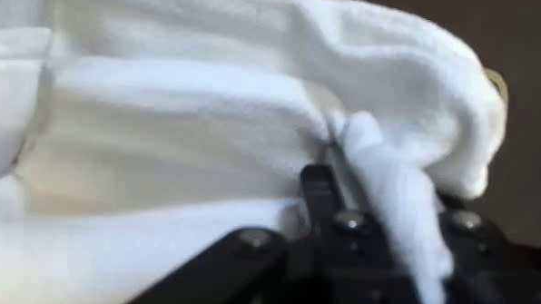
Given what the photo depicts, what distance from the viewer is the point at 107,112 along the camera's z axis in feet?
0.542

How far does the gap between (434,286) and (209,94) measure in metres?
0.071

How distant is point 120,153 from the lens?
0.171 m

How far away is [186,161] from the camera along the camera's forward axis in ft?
0.555

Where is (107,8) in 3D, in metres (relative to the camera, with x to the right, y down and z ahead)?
(-0.043, -0.038, 0.173)

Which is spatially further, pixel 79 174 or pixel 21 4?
pixel 21 4

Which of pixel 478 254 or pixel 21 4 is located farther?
pixel 21 4

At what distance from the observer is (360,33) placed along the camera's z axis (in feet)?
0.542

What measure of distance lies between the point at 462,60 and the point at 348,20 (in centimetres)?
2.9

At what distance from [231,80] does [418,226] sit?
60mm

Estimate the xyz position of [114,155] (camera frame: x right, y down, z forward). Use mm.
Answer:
(-41, 1, 172)

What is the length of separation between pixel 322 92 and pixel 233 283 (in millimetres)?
71

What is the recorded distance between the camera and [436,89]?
0.518 ft

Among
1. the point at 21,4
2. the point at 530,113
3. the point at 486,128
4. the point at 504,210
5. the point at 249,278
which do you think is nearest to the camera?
the point at 249,278

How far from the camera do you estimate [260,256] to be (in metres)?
0.118

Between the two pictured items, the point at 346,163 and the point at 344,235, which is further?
the point at 346,163

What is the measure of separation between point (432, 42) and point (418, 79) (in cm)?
1.0

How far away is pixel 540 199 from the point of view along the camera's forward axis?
1.108 feet

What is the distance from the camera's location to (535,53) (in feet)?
0.953

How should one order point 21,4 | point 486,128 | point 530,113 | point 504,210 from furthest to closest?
point 21,4 > point 504,210 > point 530,113 > point 486,128

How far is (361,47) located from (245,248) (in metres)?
0.068

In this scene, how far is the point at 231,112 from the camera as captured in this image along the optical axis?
160 mm

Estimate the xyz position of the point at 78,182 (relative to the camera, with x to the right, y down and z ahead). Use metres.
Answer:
(-0.052, 0.008, 0.177)
